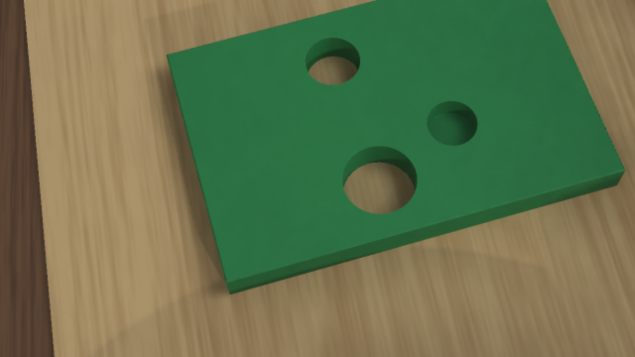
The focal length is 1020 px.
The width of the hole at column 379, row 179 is 2.2 cm.
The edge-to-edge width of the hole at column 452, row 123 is 1.5 cm.
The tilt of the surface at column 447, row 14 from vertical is 90 deg.
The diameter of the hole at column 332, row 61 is 1.7 cm.
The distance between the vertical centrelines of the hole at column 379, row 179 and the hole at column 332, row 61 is 4.4 cm.
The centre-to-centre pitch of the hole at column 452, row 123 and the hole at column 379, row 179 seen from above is 2.9 cm.
